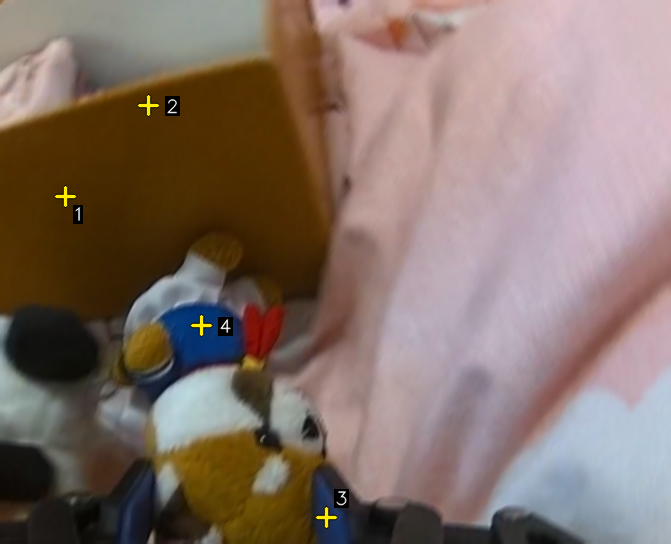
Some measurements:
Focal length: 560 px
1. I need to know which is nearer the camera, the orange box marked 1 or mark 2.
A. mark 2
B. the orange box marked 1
A
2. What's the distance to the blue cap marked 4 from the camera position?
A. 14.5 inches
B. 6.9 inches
B
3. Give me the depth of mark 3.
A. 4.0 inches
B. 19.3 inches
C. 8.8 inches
A
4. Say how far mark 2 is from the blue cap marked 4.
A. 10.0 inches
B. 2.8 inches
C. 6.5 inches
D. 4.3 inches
B
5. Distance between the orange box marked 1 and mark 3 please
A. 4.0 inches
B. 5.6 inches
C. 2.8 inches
B
